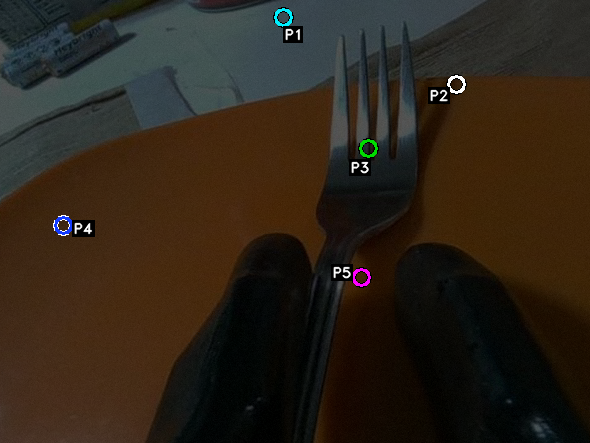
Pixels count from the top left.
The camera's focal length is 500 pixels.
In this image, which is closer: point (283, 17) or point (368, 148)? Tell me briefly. Point (368, 148), by the look of it.
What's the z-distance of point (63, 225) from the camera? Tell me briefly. Close to 15.7 cm.
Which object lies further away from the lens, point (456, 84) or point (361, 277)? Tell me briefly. Point (456, 84) is more distant.
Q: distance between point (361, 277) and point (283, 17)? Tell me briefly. It comes to 18.2 cm.
